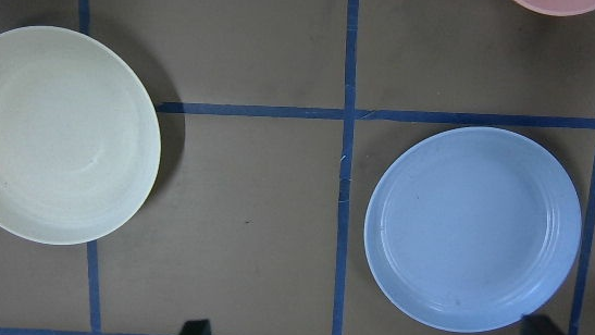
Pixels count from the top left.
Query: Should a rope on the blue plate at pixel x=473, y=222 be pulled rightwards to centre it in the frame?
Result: no
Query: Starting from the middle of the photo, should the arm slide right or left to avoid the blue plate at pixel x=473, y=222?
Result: left
